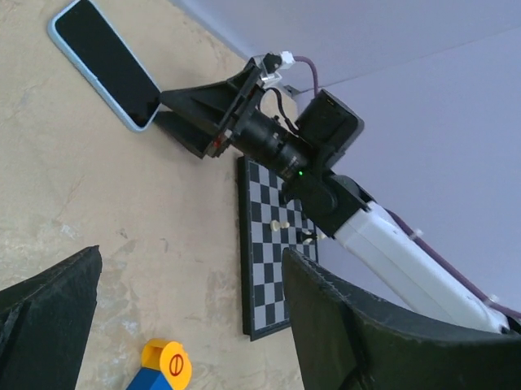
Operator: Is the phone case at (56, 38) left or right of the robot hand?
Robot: Left.
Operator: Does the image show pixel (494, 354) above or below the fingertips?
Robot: Below.
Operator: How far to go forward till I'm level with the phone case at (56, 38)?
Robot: 281 millimeters.
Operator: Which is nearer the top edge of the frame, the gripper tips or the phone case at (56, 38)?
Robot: The phone case at (56, 38).
